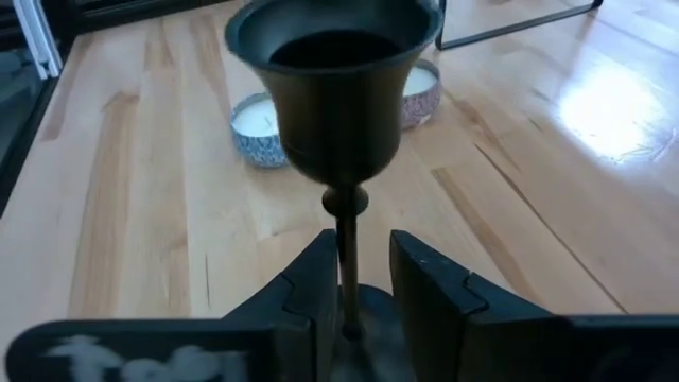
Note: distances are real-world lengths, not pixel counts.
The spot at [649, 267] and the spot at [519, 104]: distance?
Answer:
6.1 inches
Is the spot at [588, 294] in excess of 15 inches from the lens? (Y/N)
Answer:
N
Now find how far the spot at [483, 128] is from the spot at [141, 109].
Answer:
12.4 inches
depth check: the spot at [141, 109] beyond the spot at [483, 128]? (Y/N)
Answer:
Y
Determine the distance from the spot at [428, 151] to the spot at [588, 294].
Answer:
5.3 inches
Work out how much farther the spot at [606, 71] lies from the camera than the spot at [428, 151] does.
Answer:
1.7 inches
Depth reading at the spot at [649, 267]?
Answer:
7.5 inches
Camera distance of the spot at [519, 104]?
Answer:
11.4 inches
